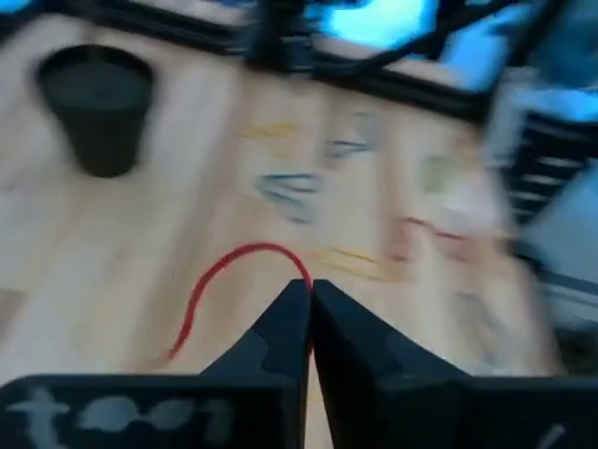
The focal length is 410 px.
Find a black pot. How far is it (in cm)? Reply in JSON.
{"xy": [95, 82], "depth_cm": 40.4}
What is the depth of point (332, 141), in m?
0.574
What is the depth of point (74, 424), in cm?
3.5
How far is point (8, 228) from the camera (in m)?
0.374
